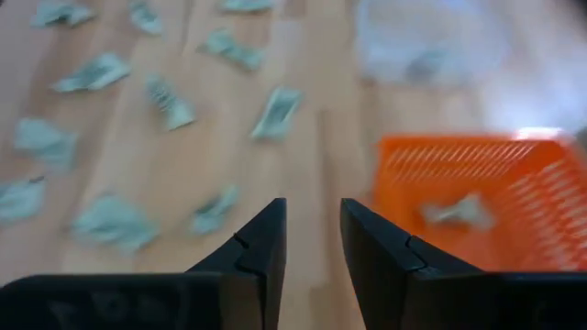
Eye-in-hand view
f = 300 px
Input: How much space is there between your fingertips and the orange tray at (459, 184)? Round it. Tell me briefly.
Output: 8 in away.
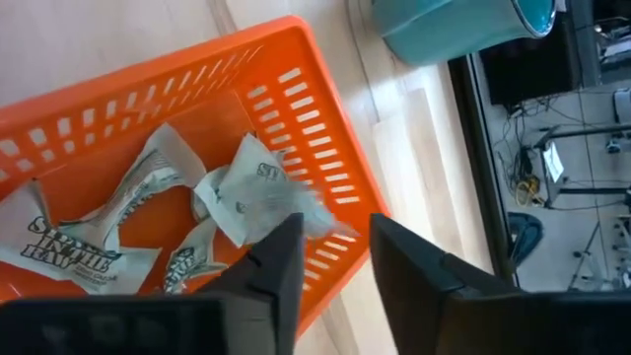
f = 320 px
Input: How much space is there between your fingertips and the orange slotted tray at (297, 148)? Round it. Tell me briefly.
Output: 3 in away.
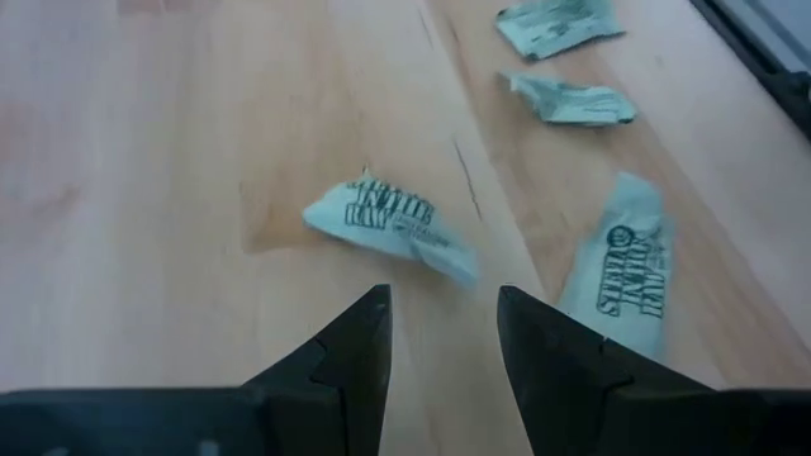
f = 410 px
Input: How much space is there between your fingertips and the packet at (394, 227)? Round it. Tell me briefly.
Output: 1 in away.
